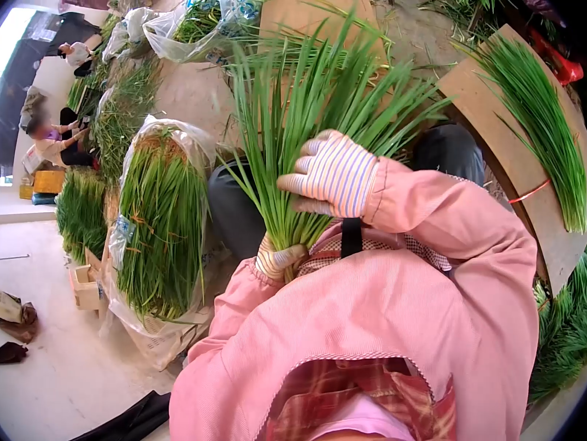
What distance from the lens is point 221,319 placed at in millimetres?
354

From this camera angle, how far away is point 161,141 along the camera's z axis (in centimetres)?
51.0

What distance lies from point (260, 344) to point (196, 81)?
1.452 meters

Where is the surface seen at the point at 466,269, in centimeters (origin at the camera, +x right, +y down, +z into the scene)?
(20.2, 5.5, 20.0)

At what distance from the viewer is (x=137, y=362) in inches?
36.95

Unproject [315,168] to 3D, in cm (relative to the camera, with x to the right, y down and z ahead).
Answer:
(2.5, -5.7, 24.2)

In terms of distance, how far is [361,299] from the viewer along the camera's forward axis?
20.0 centimetres

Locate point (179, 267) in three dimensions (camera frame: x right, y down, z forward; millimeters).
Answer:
(-320, 132, 569)

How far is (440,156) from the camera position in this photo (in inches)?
13.05

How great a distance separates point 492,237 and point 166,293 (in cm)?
75.0

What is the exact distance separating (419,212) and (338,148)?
111 mm

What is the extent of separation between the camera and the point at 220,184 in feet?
1.513

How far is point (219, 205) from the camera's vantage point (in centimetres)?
47.5

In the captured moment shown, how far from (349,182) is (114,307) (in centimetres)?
78.1

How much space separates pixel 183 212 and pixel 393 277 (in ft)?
1.665

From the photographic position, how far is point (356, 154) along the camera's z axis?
0.239 metres

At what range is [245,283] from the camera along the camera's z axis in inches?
14.08
